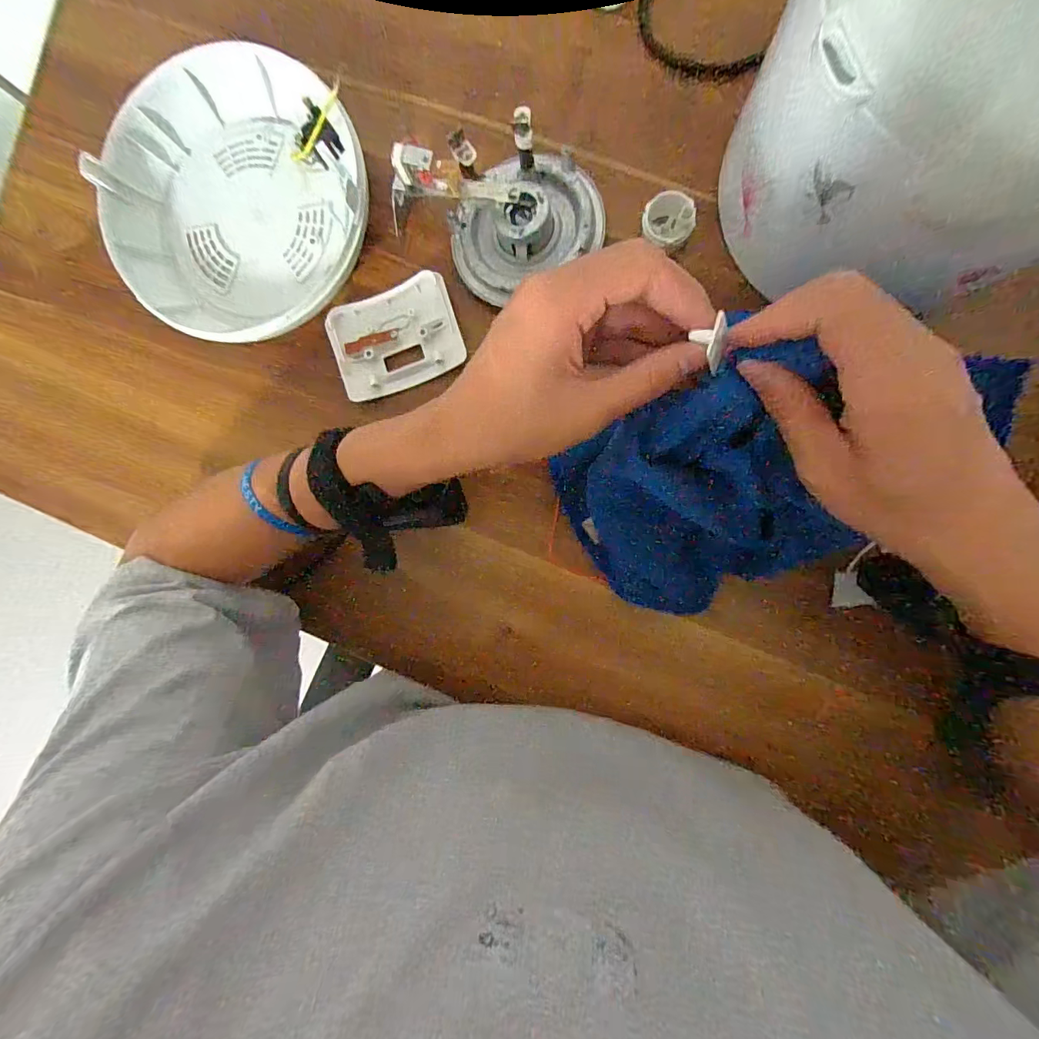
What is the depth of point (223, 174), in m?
0.33
